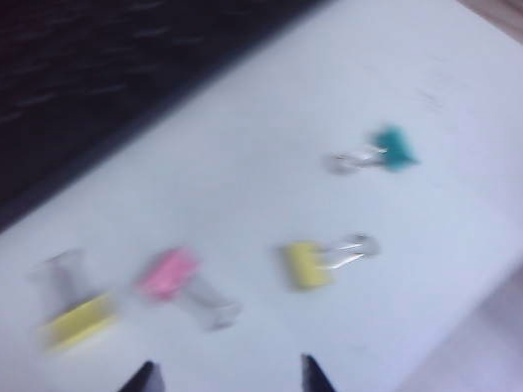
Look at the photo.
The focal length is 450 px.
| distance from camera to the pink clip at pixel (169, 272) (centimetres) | 24 |
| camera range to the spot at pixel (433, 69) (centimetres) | 31 |
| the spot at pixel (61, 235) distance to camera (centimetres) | 24 |
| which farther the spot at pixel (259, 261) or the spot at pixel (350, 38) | spot at pixel (350, 38) |
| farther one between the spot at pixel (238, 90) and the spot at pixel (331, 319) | spot at pixel (238, 90) |
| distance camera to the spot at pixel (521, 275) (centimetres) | 26 |
